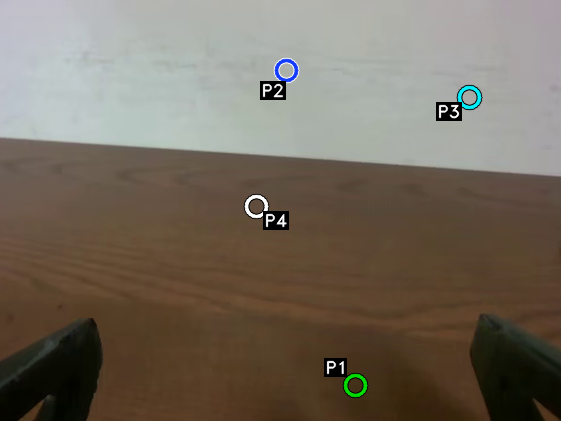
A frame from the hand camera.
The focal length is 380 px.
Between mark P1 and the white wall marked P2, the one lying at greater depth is the white wall marked P2.
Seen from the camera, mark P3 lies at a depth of 21in.
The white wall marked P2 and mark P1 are 17in apart.
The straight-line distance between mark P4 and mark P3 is 13in.
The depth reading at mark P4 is 19in.
